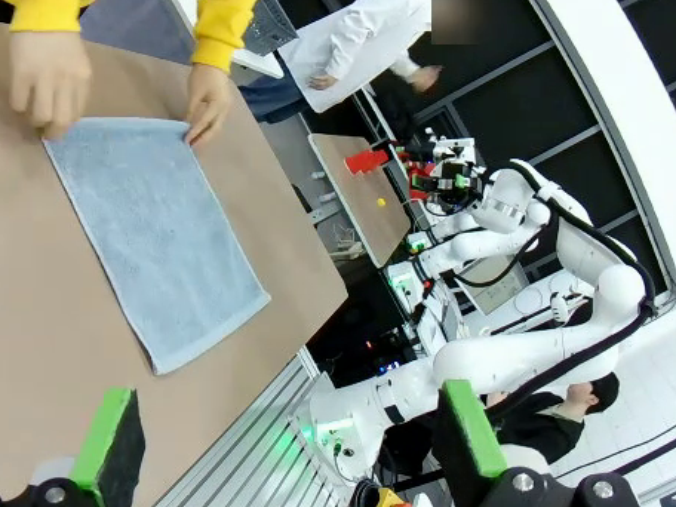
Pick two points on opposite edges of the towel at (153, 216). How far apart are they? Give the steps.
True span: about 33.9 cm
Endpoints: (107, 119), (215, 343)
Span in pixels = sqrt((215 - 107)^2 + (343 - 119)^2) = 249 px
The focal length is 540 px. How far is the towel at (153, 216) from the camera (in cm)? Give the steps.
Distance = focal length * true span / span in pixels = 540 * 33.9 / 249 = 73.5 cm
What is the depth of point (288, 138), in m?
3.801
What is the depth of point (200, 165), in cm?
89.0
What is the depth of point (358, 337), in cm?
233.4
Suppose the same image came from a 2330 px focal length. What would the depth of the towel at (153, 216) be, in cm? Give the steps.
Distance = focal length * true span / span in pixels = 2330 * 33.9 / 249 = 317.2 cm
